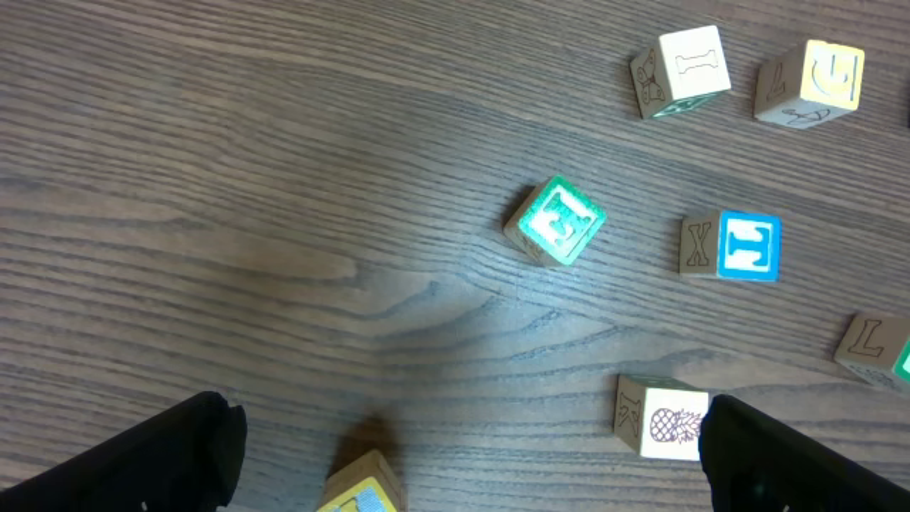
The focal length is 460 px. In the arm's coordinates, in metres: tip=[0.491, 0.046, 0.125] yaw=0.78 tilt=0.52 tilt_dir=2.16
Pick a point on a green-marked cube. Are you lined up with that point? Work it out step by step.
Green-marked cube: at (873, 353)
Where the gripper would land: (425, 342)
Gap right in the image ≈ 0.221 m
Gap up in the image ≈ -0.004 m
Image right, in the arm's axes = (cos(yaw), sin(yaw)) = (cos(0.78), sin(0.78)) = (0.711, 0.703)
Image up, in the arm's axes = (-sin(yaw), cos(yaw)) = (-0.703, 0.711)
Move = gap right * image right + gap up * image up = 0.221 * (0.711, 0.703) + (-0.004) * (-0.703, 0.711) = (0.160, 0.153) m
New position = tip + move = (0.491, 0.046) + (0.160, 0.153) = (0.651, 0.199) m
Distance to move = sqrt(0.160^2 + 0.153^2) = 0.221 m
Lined up (within 0.02 m)? 0.221 >= 0.02, so no
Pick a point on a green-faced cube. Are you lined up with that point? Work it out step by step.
Green-faced cube: at (555, 225)
Where the gripper would land: (425, 342)
Gap right in the image ≈ 0.054 m
Gap up in the image ≈ 0.055 m
Image right, in the arm's axes = (cos(yaw), sin(yaw)) = (cos(0.78), sin(0.78)) = (0.711, 0.703)
Image up, in the arm's axes = (-sin(yaw), cos(yaw)) = (-0.703, 0.711)
Move = gap right * image right + gap up * image up = 0.054 * (0.711, 0.703) + 0.055 * (-0.703, 0.711) = (0.000, 0.077) m
New position = tip + move = (0.491, 0.046) + (0.000, 0.077) = (0.491, 0.123) m
Distance to move = sqrt(0.000^2 + 0.077^2) = 0.077 m
Lined up (within 0.02 m)? 0.077 >= 0.02, so no
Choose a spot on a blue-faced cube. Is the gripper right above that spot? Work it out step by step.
Blue-faced cube: at (728, 239)
Where the gripper would land: (425, 342)
Gap right in the image ≈ 0.135 m
Gap up in the image ≈ 0.050 m
Image right, in the arm's axes = (cos(yaw), sin(yaw)) = (cos(0.78), sin(0.78)) = (0.711, 0.703)
Image up, in the arm's axes = (-sin(yaw), cos(yaw)) = (-0.703, 0.711)
Move = gap right * image right + gap up * image up = 0.135 * (0.711, 0.703) + 0.050 * (-0.703, 0.711) = (0.061, 0.130) m
New position = tip + move = (0.491, 0.046) + (0.061, 0.130) = (0.552, 0.176) m
Distance to move = sqrt(0.061^2 + 0.130^2) = 0.144 m
Lined up (within 0.02 m)? 0.144 >= 0.02, so no
